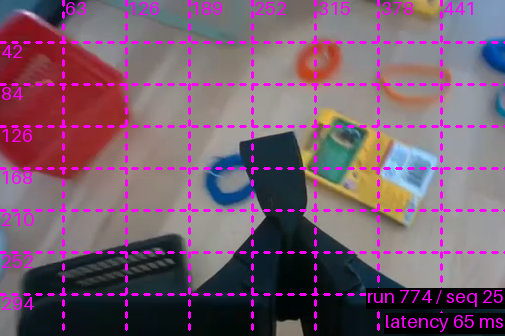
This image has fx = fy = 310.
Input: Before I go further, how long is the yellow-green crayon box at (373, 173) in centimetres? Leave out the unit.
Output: 11.1
